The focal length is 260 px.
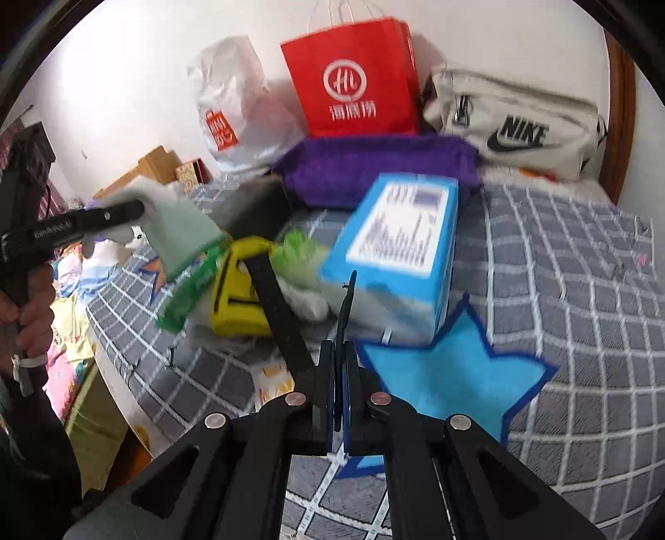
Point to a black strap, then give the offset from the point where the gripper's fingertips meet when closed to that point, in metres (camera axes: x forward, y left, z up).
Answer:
(279, 303), offset (0.077, 0.049, 0.019)

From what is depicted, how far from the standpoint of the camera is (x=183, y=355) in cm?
23.1

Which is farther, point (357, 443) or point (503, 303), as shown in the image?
point (503, 303)

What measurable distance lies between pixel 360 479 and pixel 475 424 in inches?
4.52

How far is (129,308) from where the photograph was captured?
312mm

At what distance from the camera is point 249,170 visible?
53.6 centimetres

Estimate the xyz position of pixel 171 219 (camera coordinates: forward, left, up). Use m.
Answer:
(0.185, 0.146, 0.055)

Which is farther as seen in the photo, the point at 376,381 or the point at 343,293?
the point at 343,293

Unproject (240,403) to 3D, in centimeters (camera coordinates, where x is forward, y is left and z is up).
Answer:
(18.9, 8.2, -10.2)

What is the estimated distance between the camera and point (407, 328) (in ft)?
0.617

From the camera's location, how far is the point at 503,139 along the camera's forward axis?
31.0 cm

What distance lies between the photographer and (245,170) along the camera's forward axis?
0.540 meters

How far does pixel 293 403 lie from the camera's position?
75 millimetres

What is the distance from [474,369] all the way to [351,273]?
0.382 feet

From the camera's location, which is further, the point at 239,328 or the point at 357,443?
the point at 239,328

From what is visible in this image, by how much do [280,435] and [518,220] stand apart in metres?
0.311

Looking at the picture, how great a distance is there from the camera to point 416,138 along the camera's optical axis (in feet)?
1.282

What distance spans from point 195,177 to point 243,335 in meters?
0.857
